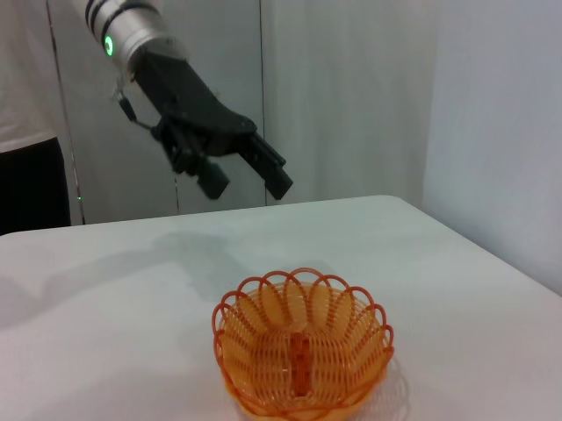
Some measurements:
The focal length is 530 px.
Of the two, the spot at pixel (144, 381) and the spot at pixel (441, 198), which one is farther back? Reply in plain English.
Comparing how far the spot at pixel (144, 381) and the spot at pixel (441, 198) are from the camera, the farther is the spot at pixel (441, 198).
Let me know the depth of the spot at pixel (277, 89). Reply in plain English.
In this image, the depth of the spot at pixel (277, 89) is roughly 1.49 m.
Estimate how far from the lens the spot at pixel (88, 210) is. Reply in plain English.
As far as I can tell, the spot at pixel (88, 210) is 1.78 m from the camera.
How far are the spot at pixel (138, 178) and the spot at pixel (441, 198) from each other? Reply in plain English.
Going straight from the spot at pixel (138, 178) to the spot at pixel (441, 198) covers 1.22 m.
Who's closer to the camera, the spot at pixel (305, 149) or the spot at pixel (138, 178)? Reply in plain English.
For the spot at pixel (305, 149) versus the spot at pixel (138, 178), closer to the camera is the spot at pixel (305, 149).
If I'm looking through this camera, how far away is the spot at pixel (130, 231)? Reply in plain English.
The spot at pixel (130, 231) lies at roughly 0.69 m from the camera.
The spot at pixel (130, 231) and the spot at pixel (88, 210): distance? Reply in plain English.
Going straight from the spot at pixel (130, 231) to the spot at pixel (88, 210) covers 1.18 m.
